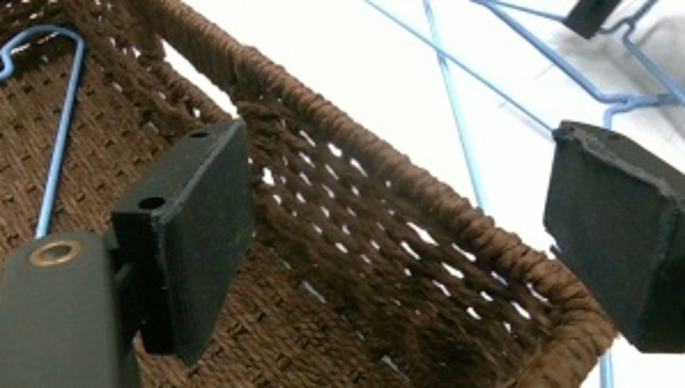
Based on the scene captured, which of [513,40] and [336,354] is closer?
[336,354]

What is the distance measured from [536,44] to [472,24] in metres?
0.052

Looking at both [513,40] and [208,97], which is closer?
[208,97]

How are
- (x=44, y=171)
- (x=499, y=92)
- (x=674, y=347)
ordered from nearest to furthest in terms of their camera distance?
(x=674, y=347)
(x=44, y=171)
(x=499, y=92)

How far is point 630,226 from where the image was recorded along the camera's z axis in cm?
8.2

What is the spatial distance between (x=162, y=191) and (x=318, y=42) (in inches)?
12.17

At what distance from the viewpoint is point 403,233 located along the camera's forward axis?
0.157 meters

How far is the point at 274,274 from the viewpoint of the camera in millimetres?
250

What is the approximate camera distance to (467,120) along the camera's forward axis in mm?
317

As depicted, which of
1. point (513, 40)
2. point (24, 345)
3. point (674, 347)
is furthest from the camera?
point (513, 40)

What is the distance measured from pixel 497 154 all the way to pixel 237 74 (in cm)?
17.4

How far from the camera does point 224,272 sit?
0.097m

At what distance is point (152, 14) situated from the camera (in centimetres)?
22.4

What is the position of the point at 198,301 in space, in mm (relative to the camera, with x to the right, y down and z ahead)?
(-24, 18, 85)

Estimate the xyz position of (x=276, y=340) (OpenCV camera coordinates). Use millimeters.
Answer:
(-30, 67, 228)

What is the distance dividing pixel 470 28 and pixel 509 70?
5.3cm

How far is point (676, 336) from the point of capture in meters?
0.078

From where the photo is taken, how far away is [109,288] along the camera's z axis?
2.70 inches

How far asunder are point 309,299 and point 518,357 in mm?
124

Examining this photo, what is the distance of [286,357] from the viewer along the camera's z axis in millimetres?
224

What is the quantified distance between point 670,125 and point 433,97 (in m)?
0.153

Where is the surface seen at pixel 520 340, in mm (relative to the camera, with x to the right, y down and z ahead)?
(49, 40, 134)
